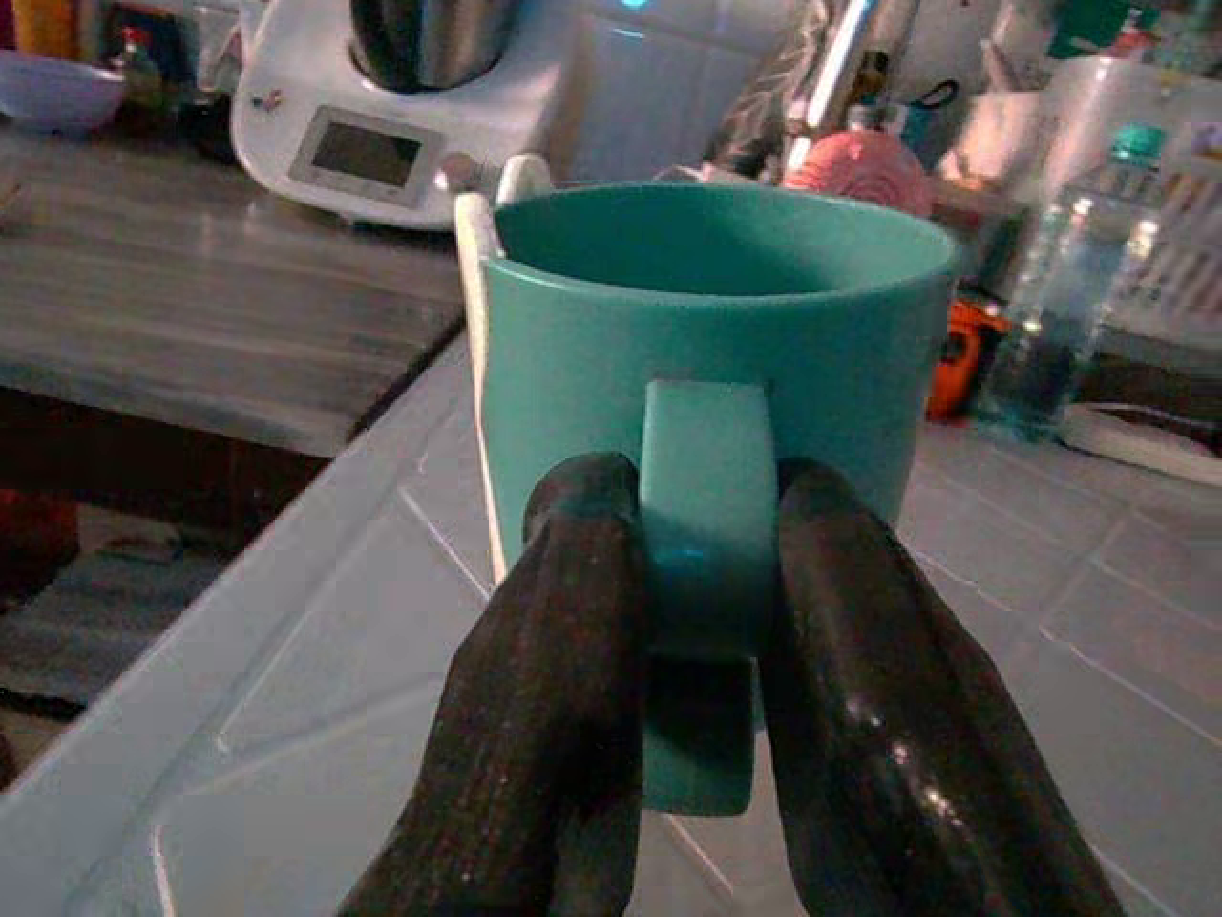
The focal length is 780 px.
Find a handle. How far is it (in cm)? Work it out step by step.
Location: (707, 453)
Edge pixels: (708, 383), (708, 814)
Size in the image = 814 - 383 = 431 px
Real size ~ 4.9 cm
Distance from the camera = focal length * real size / size in the image = 780 * 4.9 / 431 = 8.9 cm
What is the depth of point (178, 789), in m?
0.171
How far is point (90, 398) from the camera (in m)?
0.362
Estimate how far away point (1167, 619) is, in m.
0.370
